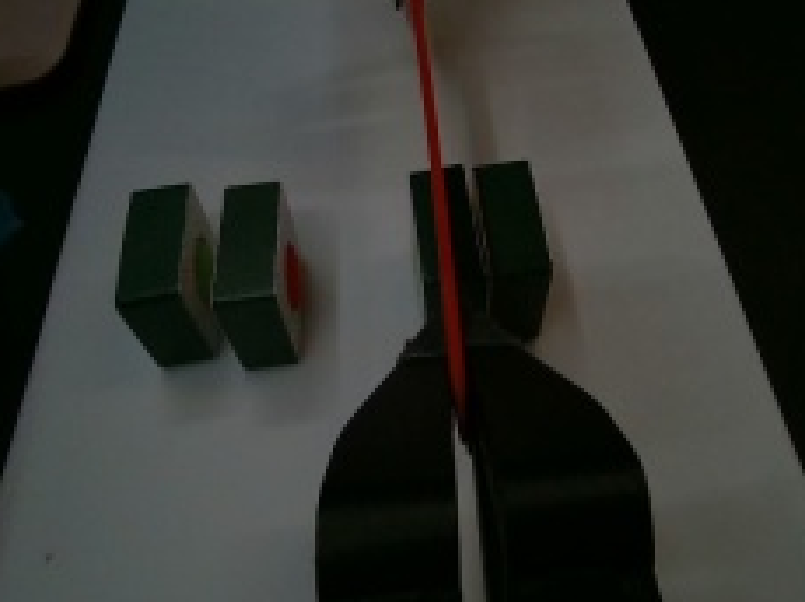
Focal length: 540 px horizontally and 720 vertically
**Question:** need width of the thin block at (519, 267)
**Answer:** Roughly 1.8 cm

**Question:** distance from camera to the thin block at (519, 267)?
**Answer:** Roughly 16.4 cm

